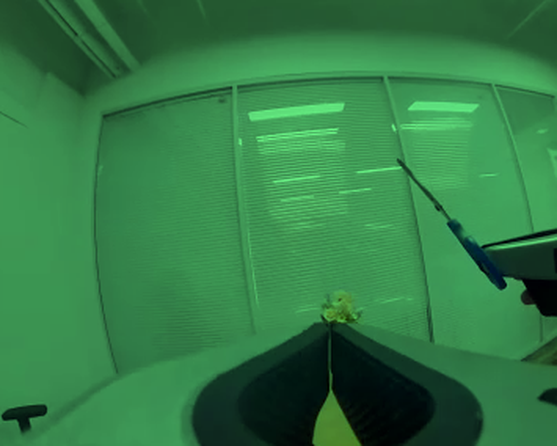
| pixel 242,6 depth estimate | 5.3 feet |
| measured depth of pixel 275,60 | 5.1 feet |
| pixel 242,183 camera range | 4.9 feet |
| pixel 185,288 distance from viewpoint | 4.8 feet |
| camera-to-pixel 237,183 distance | 4.9 feet |
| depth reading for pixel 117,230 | 5.1 feet |
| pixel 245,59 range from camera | 5.2 feet |
